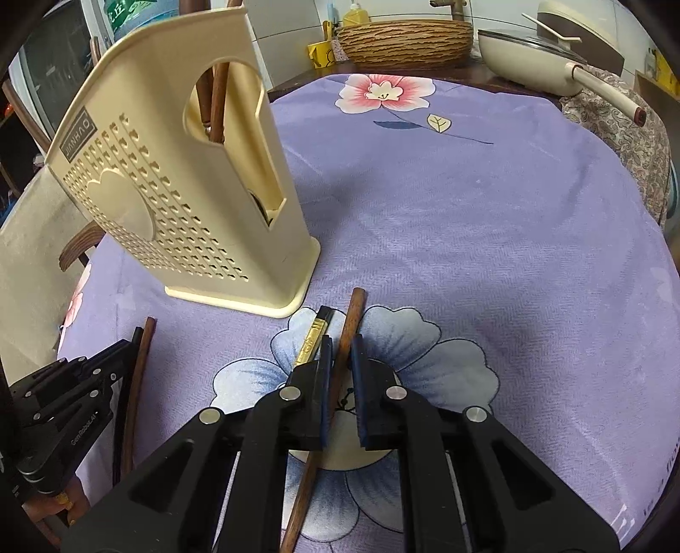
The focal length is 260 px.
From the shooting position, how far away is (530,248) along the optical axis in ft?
0.446

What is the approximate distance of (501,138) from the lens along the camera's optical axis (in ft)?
0.696

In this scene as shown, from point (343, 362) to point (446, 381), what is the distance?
5.2 centimetres

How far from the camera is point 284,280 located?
14.2cm

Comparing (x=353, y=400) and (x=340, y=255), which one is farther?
(x=340, y=255)

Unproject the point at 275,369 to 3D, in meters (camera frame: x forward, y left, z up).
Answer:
(0.134, 0.035, -0.052)

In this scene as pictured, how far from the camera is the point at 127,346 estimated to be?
14.6cm

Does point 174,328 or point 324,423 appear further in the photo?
point 174,328

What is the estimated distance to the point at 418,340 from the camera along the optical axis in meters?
0.125

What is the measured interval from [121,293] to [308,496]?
26.2 cm

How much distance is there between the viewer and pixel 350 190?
21.0cm

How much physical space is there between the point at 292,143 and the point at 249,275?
0.231 metres

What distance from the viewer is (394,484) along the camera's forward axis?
85mm

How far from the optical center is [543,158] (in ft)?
0.592

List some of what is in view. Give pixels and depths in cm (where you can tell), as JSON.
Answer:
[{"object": "woven basket", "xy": [402, 40]}, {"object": "black gold-banded chopstick", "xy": [311, 339], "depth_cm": 13.4}, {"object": "purple flowered cloth", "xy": [466, 220], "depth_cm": 16.3}, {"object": "cream pan", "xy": [548, 62]}, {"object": "brown chopstick", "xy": [351, 319], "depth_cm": 13.7}]

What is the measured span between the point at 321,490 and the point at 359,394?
63 millimetres

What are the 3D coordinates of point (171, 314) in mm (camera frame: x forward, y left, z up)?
(174, 133, -31)

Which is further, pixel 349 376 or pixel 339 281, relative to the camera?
pixel 339 281
